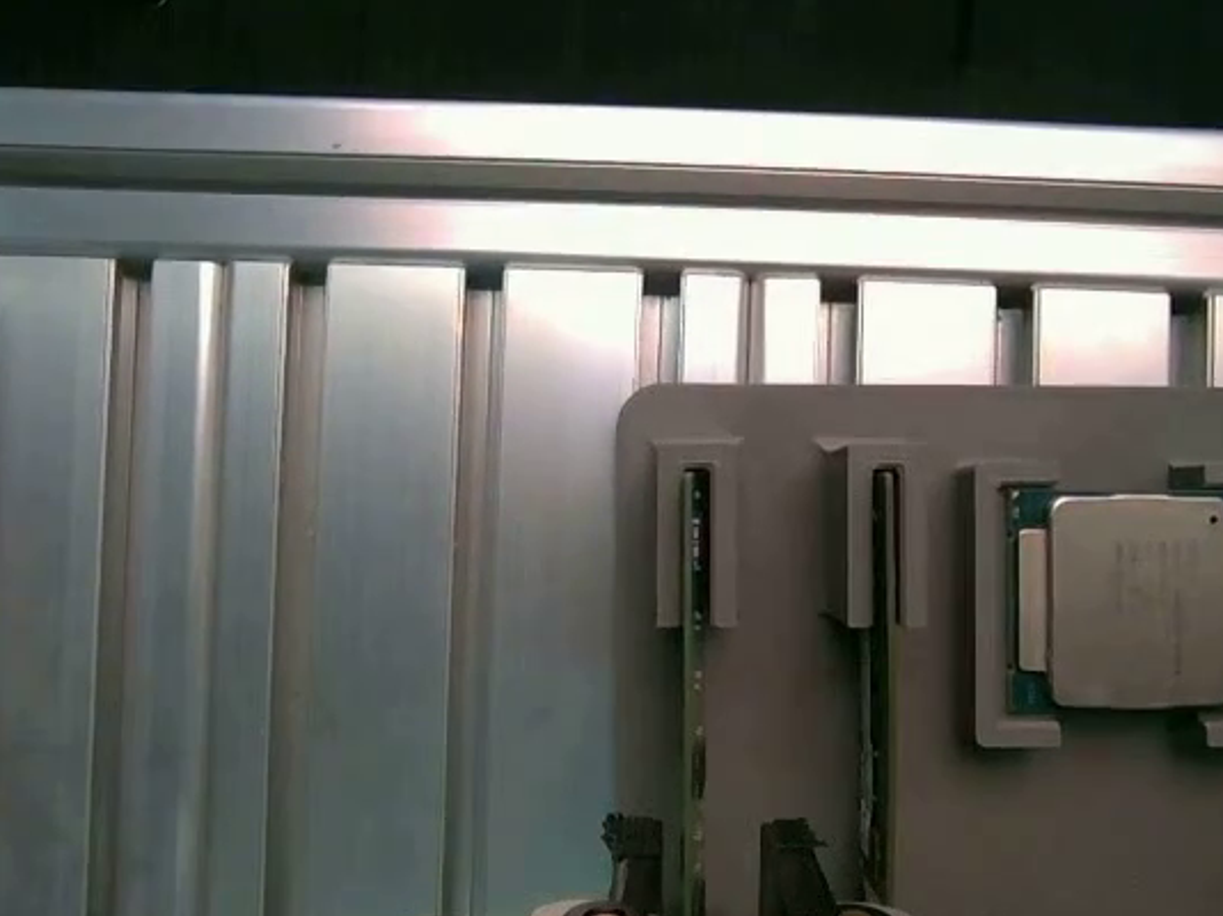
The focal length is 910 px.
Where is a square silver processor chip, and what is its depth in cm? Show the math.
Position in the image: (1141, 566)
Endpoints: (1142, 495), (1142, 708)
Apparent size = 708 − 495 = 213 px
True size ≈ 4.3 cm
Depth = focal length × true size ÷ apparent size = 910 × 4.3 ÷ 213 = 18.4 cm
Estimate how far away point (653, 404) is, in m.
0.20
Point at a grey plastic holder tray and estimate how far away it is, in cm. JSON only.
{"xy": [1208, 859], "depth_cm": 19.1}
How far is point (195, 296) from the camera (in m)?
0.20
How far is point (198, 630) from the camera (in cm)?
20.0
